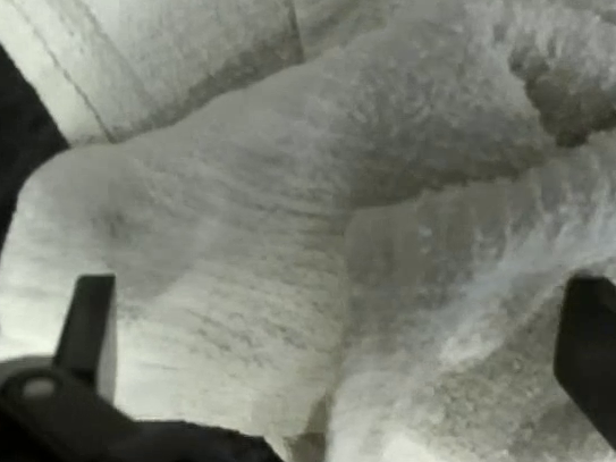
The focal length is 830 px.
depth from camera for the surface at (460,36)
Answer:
14.7 centimetres
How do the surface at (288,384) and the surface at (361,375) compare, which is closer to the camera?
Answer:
The surface at (361,375)
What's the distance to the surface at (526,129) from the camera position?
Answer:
15.1 centimetres
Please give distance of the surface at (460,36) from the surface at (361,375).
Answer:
6.2 centimetres
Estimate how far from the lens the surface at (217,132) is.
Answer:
15.6 centimetres
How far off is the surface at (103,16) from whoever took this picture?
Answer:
17.0 centimetres
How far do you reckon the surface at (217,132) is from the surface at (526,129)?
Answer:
5.5 centimetres
